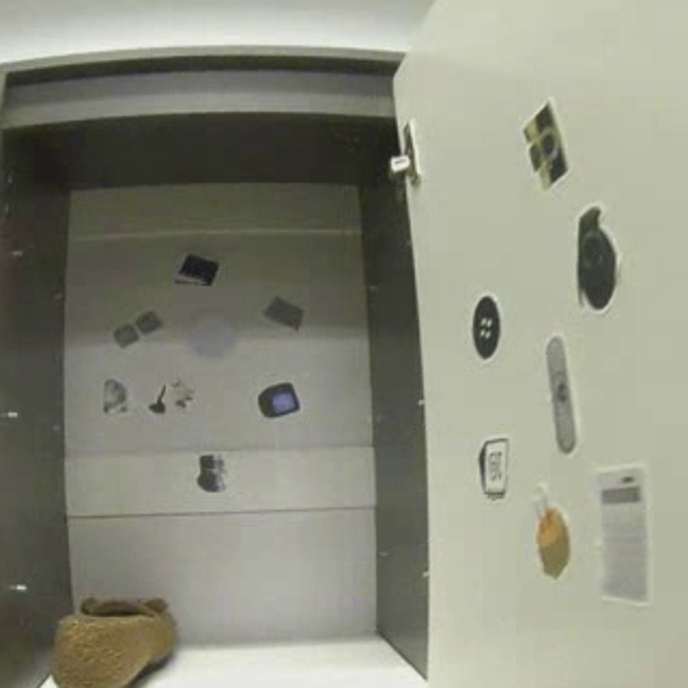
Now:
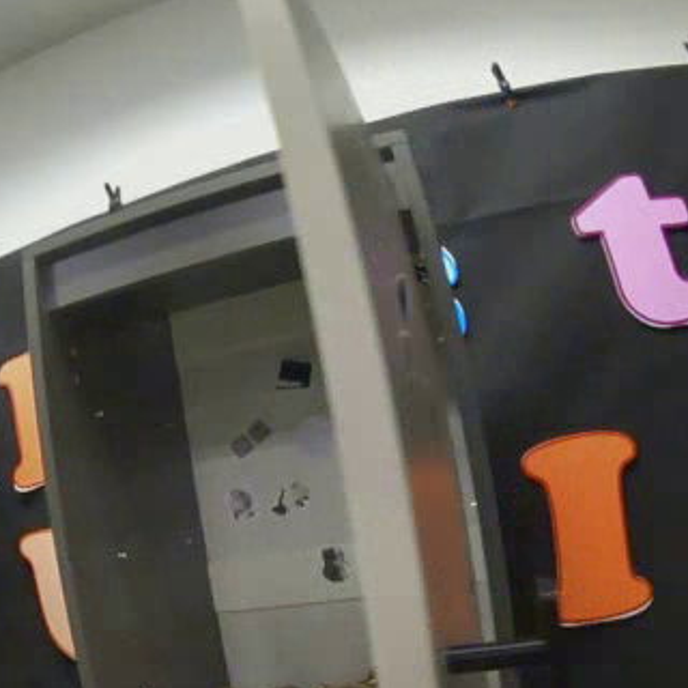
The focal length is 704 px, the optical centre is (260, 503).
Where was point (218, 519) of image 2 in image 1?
[83, 412]
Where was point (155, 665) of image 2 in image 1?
[24, 560]
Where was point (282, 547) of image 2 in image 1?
[152, 449]
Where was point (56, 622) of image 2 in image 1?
out of view
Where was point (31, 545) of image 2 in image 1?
out of view
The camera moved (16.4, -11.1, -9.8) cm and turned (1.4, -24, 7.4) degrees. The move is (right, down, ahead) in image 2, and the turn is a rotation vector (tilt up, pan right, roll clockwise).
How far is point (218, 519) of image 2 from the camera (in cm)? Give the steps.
Match in image 1: (83, 412)
Lens distortion: too large to triangulate
Depth ≈ 86.0 cm
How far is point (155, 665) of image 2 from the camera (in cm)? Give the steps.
Match in image 1: (24, 560)
Lens distortion: too large to triangulate
Depth ≈ 69.1 cm
